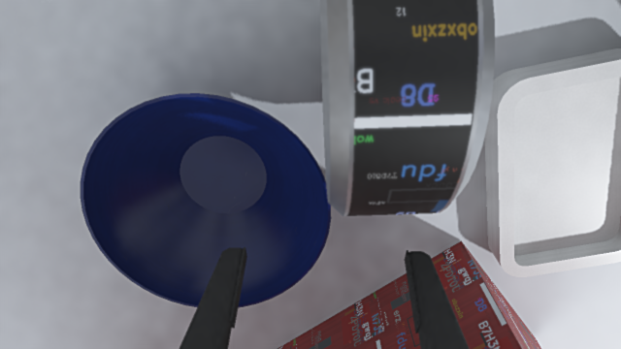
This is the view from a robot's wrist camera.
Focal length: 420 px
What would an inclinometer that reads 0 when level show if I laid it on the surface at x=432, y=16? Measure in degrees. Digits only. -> 29
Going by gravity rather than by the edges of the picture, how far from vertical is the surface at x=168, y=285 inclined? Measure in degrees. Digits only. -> 24
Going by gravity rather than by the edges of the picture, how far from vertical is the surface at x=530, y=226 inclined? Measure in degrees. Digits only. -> 90
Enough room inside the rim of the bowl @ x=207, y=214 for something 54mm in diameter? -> yes
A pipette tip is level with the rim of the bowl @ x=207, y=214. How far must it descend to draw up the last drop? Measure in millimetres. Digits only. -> 33
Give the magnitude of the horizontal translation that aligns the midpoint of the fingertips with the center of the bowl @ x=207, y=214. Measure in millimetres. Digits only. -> 43
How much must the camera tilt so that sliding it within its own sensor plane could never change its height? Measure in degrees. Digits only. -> 26
